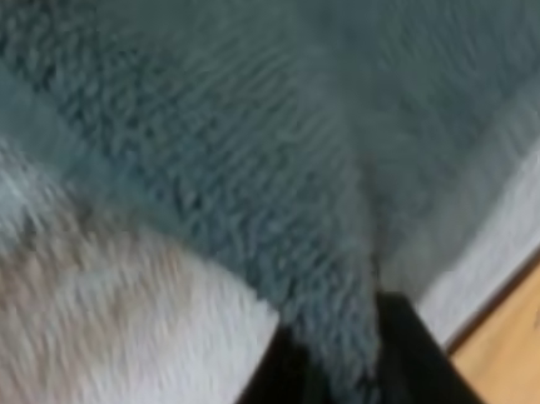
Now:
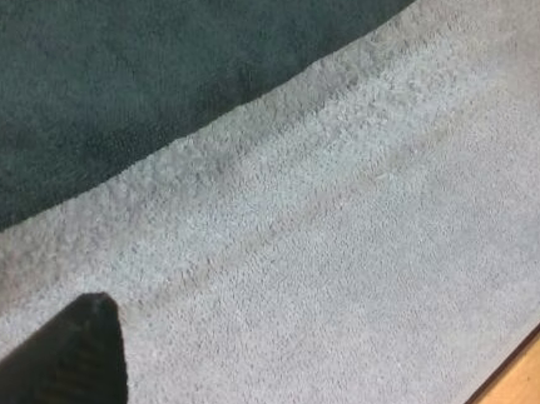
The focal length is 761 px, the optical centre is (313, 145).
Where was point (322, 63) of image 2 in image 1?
out of view
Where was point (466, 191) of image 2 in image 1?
out of view
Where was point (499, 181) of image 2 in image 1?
out of view
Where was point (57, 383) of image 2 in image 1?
on the gripper
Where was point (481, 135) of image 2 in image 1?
out of view
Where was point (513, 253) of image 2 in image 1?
out of view
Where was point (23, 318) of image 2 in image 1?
out of view
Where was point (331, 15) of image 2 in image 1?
out of view
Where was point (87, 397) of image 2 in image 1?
on the gripper
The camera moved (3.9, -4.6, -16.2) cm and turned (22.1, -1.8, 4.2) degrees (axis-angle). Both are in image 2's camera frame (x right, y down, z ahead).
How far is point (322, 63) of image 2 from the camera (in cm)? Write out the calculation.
Match in image 1: out of view, so can't triangulate
Depth by eye ≈ 38.6 cm
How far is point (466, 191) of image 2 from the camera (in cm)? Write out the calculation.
Match in image 1: out of view, so can't triangulate
Depth by eye ≈ 42.8 cm
